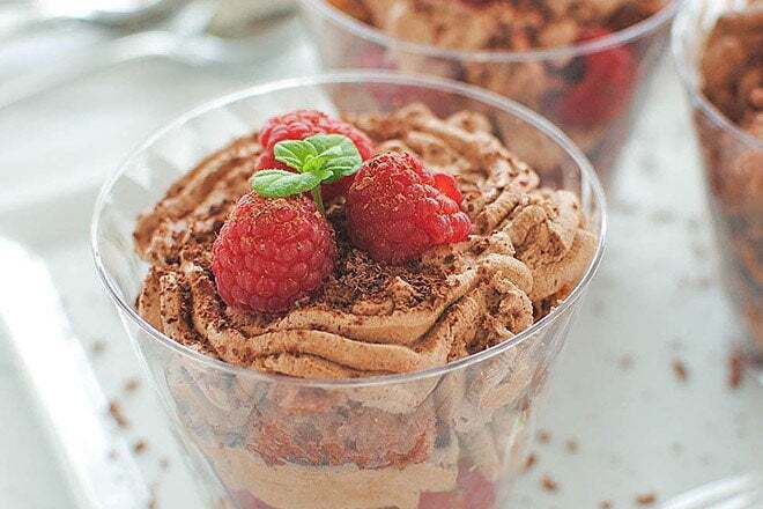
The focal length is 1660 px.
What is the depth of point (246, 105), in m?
0.295
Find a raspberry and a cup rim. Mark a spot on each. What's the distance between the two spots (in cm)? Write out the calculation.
Raspberry: at (402, 208), depth ≈ 24.0 cm
Cup rim: at (354, 78), depth ≈ 29.9 cm
Offset across the image ≈ 2.6 cm
Depth offset = 29.9 − 24.0 = 5.9 cm
Total distance = √(offset across the image² + depth offset²) = √(2.6² + 5.9²) = 6.4 cm
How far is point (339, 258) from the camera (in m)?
0.245
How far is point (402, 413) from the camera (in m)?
0.230
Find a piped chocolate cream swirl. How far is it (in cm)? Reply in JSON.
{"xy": [368, 288], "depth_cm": 23.7}
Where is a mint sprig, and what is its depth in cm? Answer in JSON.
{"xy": [309, 166], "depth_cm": 24.4}
